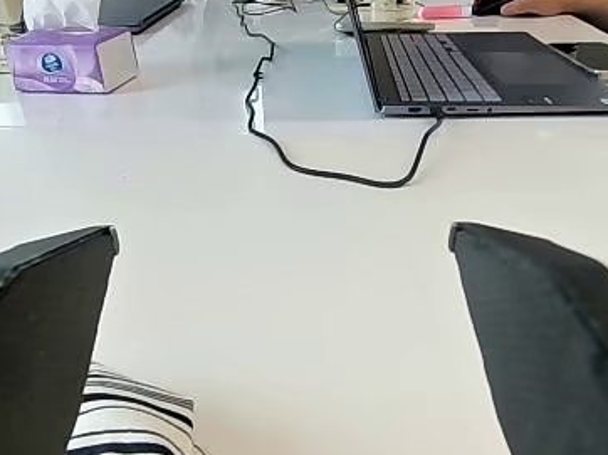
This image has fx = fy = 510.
1. Along the viewing direction, how far away is point column 20, row 47? Answer in a sentence.
The distance from the camera to point column 20, row 47 comes out to 59.6 cm.
2. How far does the camera sit from point column 261, row 17? Answer in a sentence.
The range from the camera to point column 261, row 17 is 101.7 cm.
3. Estimate the distance that separates point column 407, row 17 and point column 484, row 247. Reply in plain English.
Straight-line distance, point column 407, row 17 to point column 484, row 247: 91.0 cm.
4. Can you estimate how far point column 20, row 47 is from point column 506, row 103? Answer in a sentence.
The distance from point column 506, row 103 to point column 20, row 47 is 56.3 cm.
5. What distance is point column 506, row 103 from the camera at? Answer in a sentence.
Relative to the camera, point column 506, row 103 sits at a depth of 53.5 cm.
